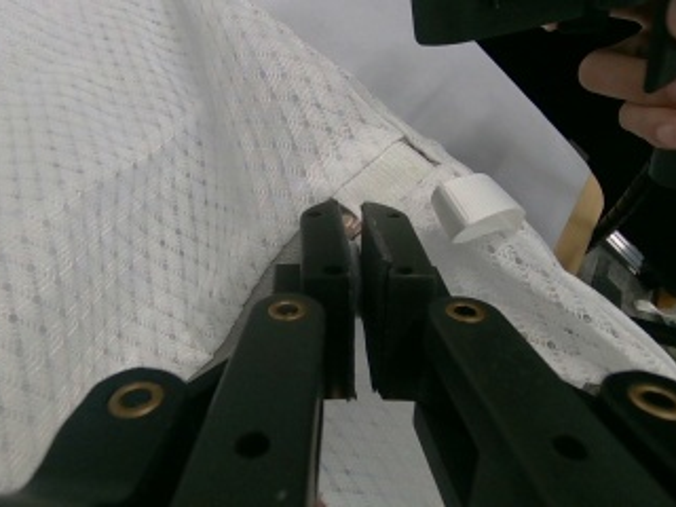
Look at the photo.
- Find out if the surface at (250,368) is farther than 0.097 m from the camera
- no
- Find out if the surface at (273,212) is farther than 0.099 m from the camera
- yes
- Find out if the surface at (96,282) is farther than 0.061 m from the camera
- yes
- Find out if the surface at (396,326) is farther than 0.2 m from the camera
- no
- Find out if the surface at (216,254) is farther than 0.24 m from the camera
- no
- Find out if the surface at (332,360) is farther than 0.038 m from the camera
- yes
